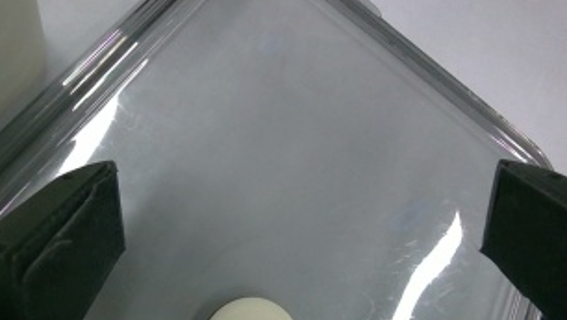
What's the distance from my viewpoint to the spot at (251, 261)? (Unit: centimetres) 14.2
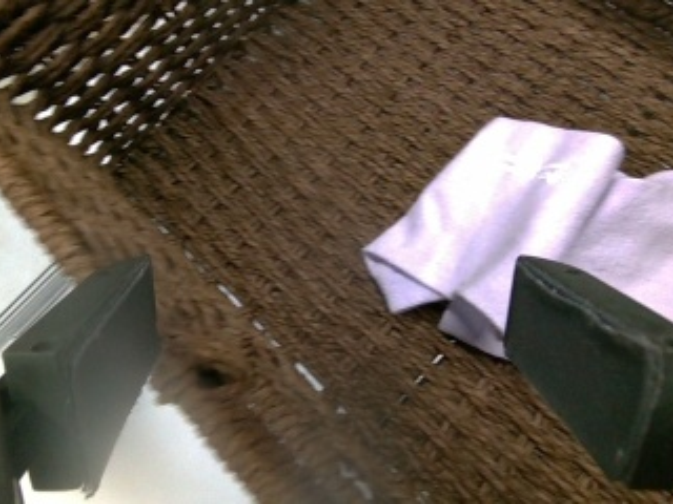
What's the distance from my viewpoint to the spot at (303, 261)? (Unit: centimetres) 22.1
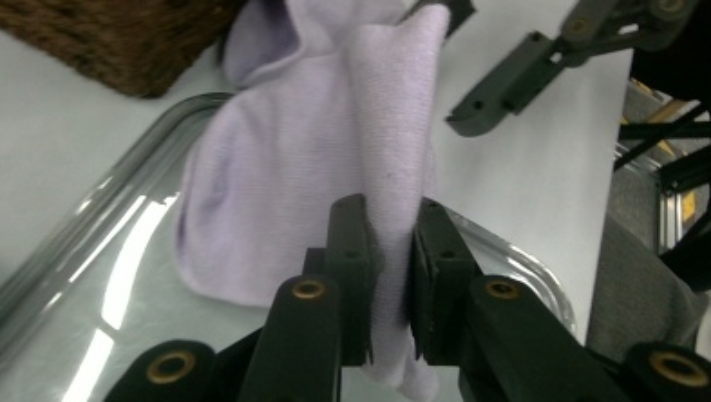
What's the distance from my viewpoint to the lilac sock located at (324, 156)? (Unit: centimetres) 10.5
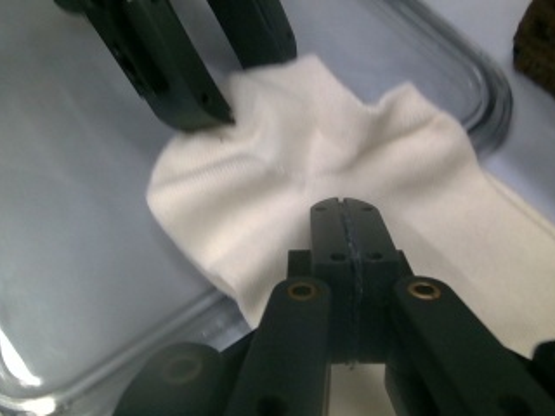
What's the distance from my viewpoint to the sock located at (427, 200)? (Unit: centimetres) 9.6
